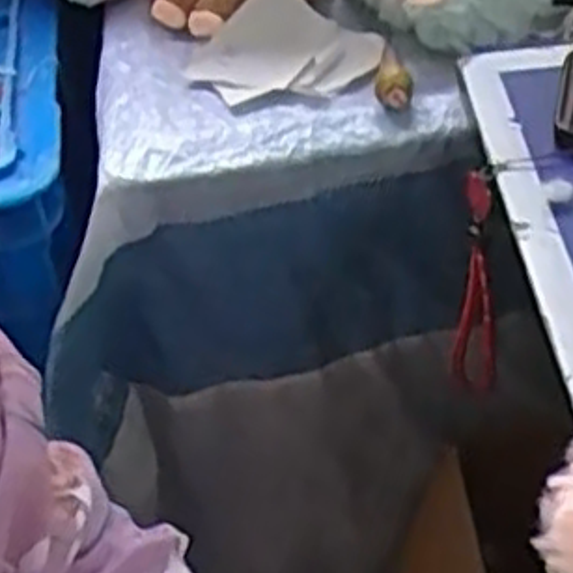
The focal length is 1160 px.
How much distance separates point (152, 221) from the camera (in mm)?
619

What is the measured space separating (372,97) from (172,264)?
14.4cm

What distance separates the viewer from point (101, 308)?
0.661 m

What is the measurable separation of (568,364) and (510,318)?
25.0cm

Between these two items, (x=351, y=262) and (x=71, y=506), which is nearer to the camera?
(x=71, y=506)

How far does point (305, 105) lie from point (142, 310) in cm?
15.3

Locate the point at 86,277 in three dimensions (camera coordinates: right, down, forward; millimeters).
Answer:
(-108, -6, 639)

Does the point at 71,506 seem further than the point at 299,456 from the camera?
No

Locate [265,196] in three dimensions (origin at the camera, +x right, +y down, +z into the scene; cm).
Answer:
(-1.1, -4.7, 60.6)

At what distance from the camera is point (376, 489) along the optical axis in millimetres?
764

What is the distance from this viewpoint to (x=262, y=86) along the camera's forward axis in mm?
634

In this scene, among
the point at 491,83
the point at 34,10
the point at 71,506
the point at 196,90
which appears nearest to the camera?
the point at 71,506

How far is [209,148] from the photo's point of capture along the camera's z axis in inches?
24.01

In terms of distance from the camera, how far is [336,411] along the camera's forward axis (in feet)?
2.345

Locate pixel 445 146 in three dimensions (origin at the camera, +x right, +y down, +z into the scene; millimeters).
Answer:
(84, -74, 605)

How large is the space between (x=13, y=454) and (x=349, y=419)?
0.396 m

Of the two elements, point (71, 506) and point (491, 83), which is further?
point (491, 83)

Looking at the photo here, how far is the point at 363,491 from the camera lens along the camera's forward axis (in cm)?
76.4

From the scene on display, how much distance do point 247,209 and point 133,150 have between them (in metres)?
0.068

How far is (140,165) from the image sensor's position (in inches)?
23.97

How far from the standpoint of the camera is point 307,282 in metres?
0.659

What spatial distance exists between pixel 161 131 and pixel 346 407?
0.209 metres

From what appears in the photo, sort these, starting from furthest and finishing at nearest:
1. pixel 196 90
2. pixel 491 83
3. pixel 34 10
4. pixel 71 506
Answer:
pixel 34 10 > pixel 196 90 > pixel 491 83 > pixel 71 506
